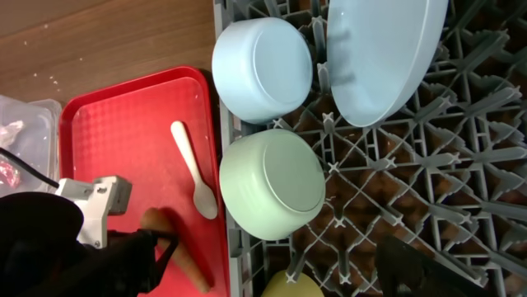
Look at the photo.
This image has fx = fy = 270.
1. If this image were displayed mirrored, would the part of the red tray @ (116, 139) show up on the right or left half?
right
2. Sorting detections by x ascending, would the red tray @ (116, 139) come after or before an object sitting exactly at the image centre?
before
